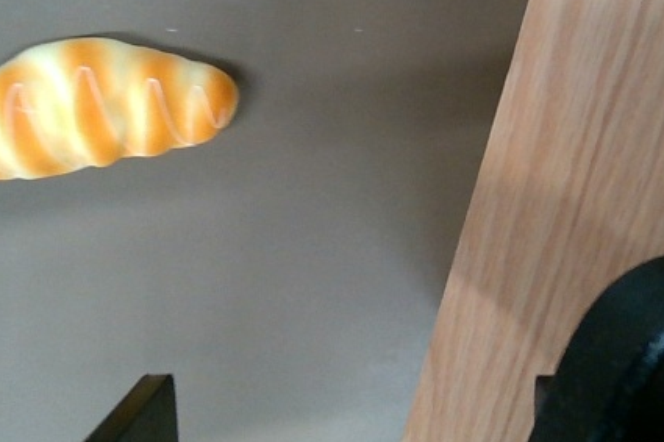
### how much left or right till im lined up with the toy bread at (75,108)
12.7 cm to the left or so.

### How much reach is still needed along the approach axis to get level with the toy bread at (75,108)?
11.3 cm more.

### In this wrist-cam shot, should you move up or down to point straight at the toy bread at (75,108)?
Move up in the image.

